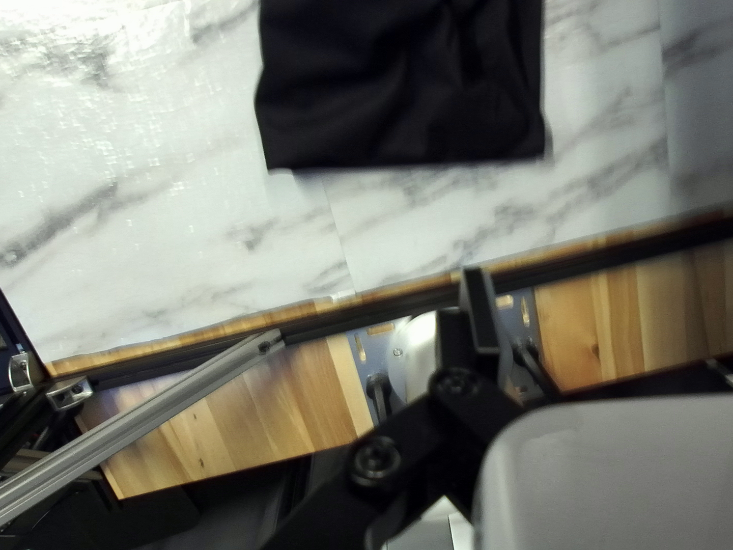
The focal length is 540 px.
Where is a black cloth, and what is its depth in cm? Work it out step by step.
Location: (400, 83)
Endpoints: (259, 84), (539, 80)
Apparent size = sqrt((539 - 259)^2 + (84 - 80)^2) = 280 px
Real size: about 23.0 cm
Depth = focal length * real size / apparent size = 540 * 23.0 / 280 = 44.4 cm
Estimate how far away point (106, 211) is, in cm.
46.5
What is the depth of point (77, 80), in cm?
42.7
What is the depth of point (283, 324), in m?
0.517
